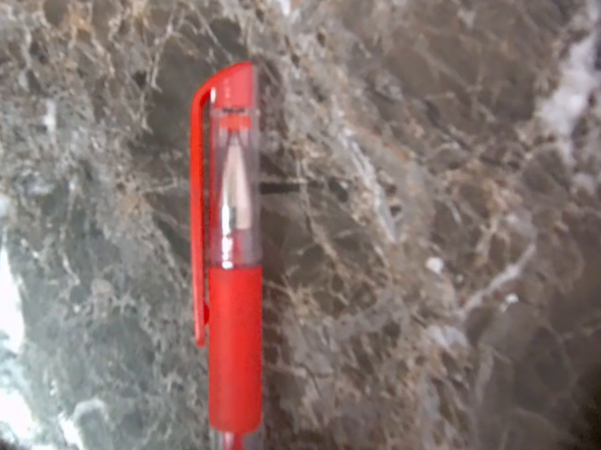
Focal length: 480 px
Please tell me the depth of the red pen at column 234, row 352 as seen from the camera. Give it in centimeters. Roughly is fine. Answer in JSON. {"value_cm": 9}
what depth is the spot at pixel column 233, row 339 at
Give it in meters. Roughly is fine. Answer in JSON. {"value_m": 0.09}
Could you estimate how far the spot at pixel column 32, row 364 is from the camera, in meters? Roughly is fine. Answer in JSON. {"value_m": 0.10}
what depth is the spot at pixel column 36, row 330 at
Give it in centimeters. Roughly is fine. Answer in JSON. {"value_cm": 10}
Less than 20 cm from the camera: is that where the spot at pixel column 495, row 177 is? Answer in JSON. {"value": true}
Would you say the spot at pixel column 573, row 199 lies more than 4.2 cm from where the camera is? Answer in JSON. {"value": true}
